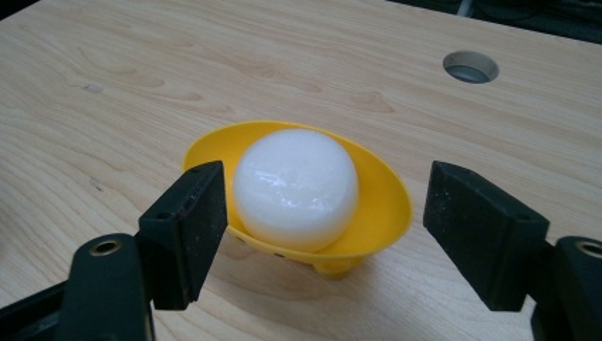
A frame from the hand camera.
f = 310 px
The breadth of the white soap bar is about 2.5 in.
Taking depth into account, the shallow yellow plastic bowl near x=381, y=219 and the white soap bar near x=296, y=176 are 2.1 in apart.
